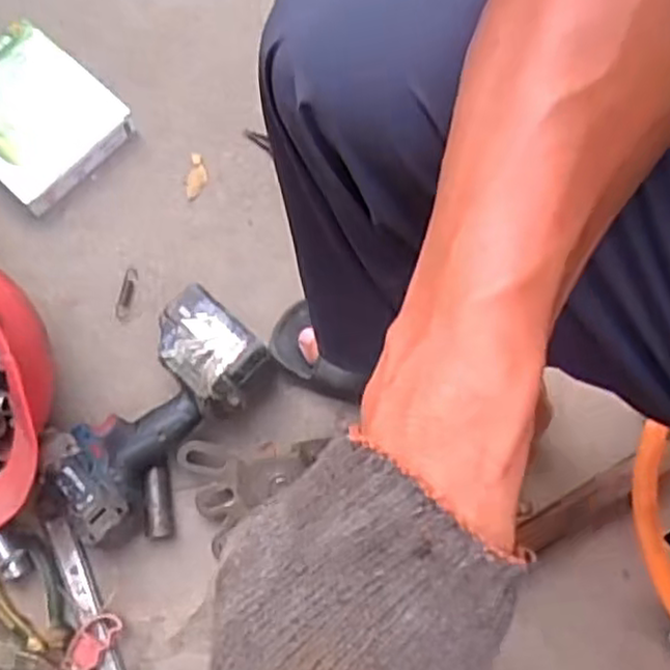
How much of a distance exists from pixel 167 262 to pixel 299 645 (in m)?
0.63

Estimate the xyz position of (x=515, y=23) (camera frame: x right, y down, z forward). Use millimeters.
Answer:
(64, -111, 279)

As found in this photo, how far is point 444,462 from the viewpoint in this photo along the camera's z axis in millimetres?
240

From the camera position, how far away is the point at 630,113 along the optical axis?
274mm

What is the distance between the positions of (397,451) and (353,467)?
0.01 meters

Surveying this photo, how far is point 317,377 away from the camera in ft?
2.47

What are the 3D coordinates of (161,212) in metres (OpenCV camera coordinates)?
(-0.188, -0.132, 0.823)

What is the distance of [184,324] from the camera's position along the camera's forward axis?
0.71m

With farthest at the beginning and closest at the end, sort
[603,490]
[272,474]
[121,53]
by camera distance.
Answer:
1. [121,53]
2. [603,490]
3. [272,474]

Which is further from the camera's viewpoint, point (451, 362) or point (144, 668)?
point (144, 668)

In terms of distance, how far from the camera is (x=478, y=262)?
25.7cm

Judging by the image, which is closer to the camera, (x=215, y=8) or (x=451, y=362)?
(x=451, y=362)

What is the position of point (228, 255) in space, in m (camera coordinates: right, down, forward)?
(-0.114, -0.084, 0.817)

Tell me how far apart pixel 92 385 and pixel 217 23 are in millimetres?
449

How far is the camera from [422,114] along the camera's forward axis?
333mm

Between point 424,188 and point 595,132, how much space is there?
94mm

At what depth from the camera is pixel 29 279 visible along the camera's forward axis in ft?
2.58

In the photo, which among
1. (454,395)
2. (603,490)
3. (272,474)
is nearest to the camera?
(454,395)

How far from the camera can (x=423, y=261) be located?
0.922 ft

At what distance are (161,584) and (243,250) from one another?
0.35 metres

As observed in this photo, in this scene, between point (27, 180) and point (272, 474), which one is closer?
point (272, 474)

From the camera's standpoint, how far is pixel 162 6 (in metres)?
0.92

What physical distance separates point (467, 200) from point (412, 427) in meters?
0.08
